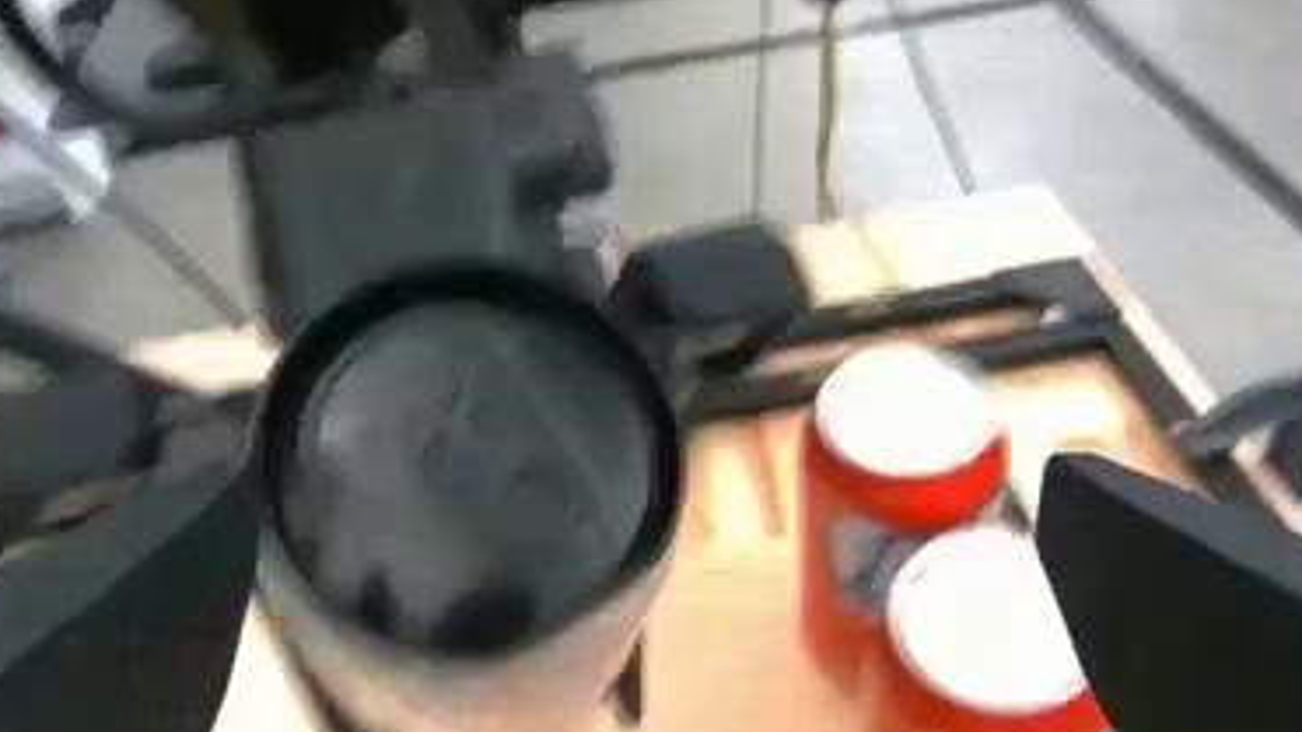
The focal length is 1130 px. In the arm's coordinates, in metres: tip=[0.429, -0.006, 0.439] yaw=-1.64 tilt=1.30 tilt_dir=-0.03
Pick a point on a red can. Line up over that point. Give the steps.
Red can: at (901, 432)
Spot straight below the gripper: below the picture
Offset right in the picture ≈ 0.074 m
Offset up in the picture ≈ 0.184 m
Picture right, in the arm's axes = (cos(yaw), sin(yaw)) = (cos(-1.64), sin(-1.64)) = (-0.069, -0.998)
Picture up, in the arm's axes = (-sin(yaw), cos(yaw)) = (0.998, -0.069)
Move = offset right * picture right + offset up * picture up = 0.074 * (-0.069, -0.998) + 0.184 * (0.998, -0.069) = (0.179, -0.087) m
Goal = tip + move = (0.429, -0.006) + (0.179, -0.087) = (0.608, -0.093) m
Length of the move = sqrt(0.179^2 + (-0.087)^2) = 0.199 m
Lined up before the move (within 0.02 m)? 0.199 >= 0.02, so no
